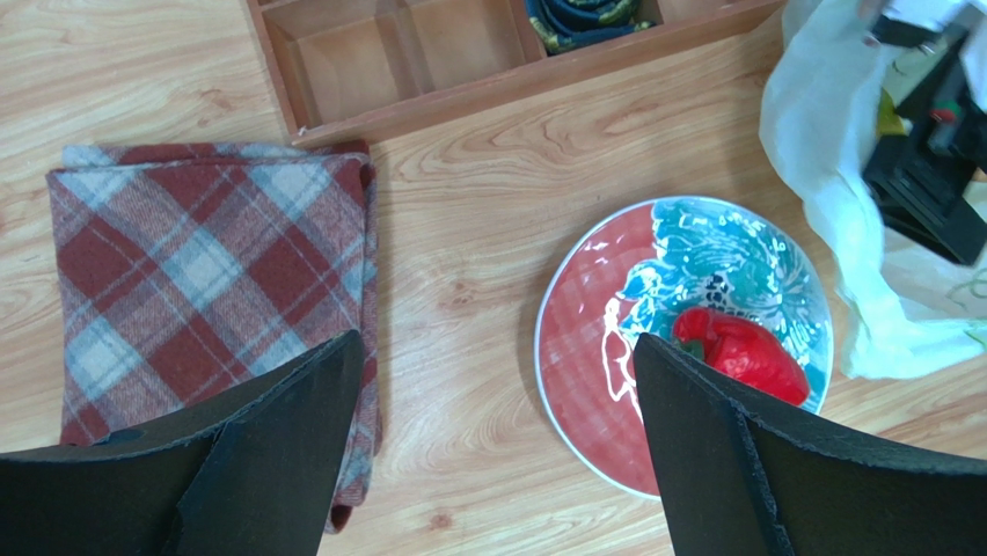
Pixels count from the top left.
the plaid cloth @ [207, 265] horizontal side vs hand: left
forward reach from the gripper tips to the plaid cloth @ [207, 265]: 14.0 centimetres
